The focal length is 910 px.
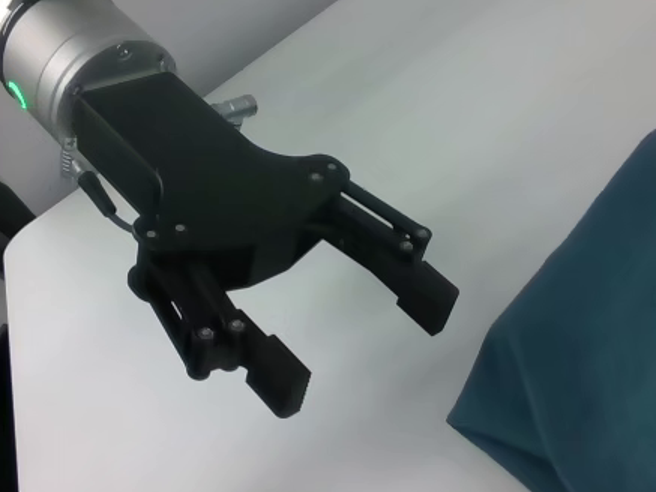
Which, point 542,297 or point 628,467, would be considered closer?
point 628,467

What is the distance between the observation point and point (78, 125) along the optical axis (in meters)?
0.333

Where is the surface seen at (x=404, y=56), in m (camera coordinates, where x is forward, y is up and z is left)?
(0.656, 0.137, -0.055)

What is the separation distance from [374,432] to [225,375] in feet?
0.377

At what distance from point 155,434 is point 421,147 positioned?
23.1cm

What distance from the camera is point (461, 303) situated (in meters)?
0.442

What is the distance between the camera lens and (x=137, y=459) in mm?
482

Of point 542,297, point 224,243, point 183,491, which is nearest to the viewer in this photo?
point 224,243

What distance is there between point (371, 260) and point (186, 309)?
7.4 centimetres

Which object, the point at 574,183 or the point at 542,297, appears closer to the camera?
the point at 542,297

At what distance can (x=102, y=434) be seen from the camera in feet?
1.686

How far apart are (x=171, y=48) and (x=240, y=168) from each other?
0.523 meters

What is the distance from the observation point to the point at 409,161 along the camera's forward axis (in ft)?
1.821

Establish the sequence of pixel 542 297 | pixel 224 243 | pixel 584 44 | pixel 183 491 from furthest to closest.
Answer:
1. pixel 584 44
2. pixel 183 491
3. pixel 542 297
4. pixel 224 243

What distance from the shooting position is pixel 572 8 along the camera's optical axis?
23.04 inches

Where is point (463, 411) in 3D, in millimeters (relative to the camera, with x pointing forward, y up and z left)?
(369, -66, -54)

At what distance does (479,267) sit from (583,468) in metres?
0.161

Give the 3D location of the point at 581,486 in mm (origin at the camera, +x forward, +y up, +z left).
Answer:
(304, -78, -82)

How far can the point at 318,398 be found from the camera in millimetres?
445

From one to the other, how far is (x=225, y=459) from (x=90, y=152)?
0.611 ft

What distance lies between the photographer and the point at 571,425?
0.315 meters

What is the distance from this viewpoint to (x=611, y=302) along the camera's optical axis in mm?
333

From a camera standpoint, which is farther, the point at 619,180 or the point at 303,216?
the point at 619,180
